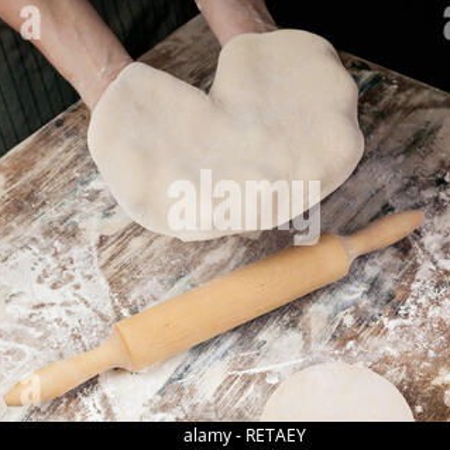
Tell me how wide the wooden rolling pin is. Measure in centimetres.
Maybe 4.8 cm.

Figure out the length of the raw pizza dough at (229, 126). Measure in centimetres.
About 24.9 cm.

How wide is the rolling pin handle at (68, 374) from the gripper's point of view in centimetres?
Looks like 2.6 cm.

How far is the rolling pin handle at (68, 374) from me, looking through this camera in centimetres?
The rolling pin handle at (68, 374) sits about 98.4 cm away.

Out of the rolling pin handle at (68, 374) and the wooden rolling pin, which has the greater longest dimension?
Looks like the wooden rolling pin.

